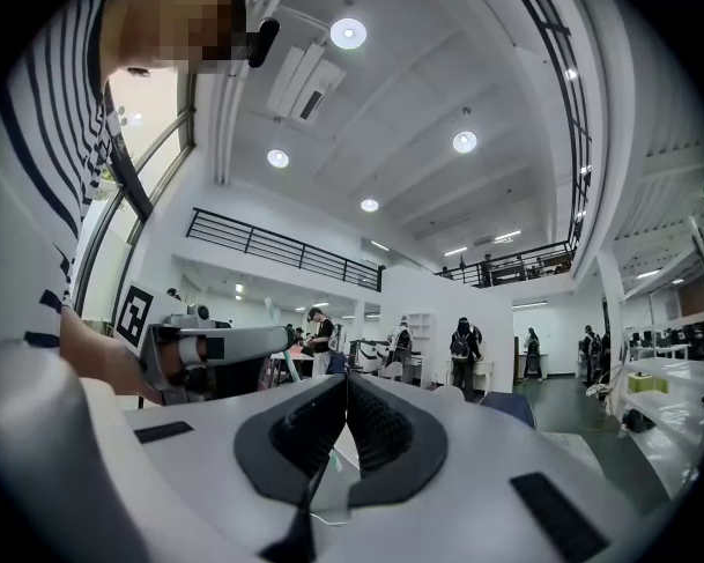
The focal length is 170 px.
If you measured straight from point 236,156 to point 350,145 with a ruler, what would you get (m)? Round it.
The actual distance between point 236,156 and point 350,145 is close to 3.3 m.
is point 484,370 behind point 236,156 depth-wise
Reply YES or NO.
NO
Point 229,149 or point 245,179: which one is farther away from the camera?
Between point 229,149 and point 245,179, the greater distance from the camera belongs to point 245,179.
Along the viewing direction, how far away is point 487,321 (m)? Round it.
The distance between the lens and point 487,321 is 3.2 m.
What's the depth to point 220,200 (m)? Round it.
The depth of point 220,200 is 3.6 m.
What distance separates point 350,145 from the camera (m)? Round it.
Point 350,145 is at a depth of 4.0 m.
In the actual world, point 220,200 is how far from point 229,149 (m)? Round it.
Straight-line distance, point 220,200 to point 229,149: 1.4 m.
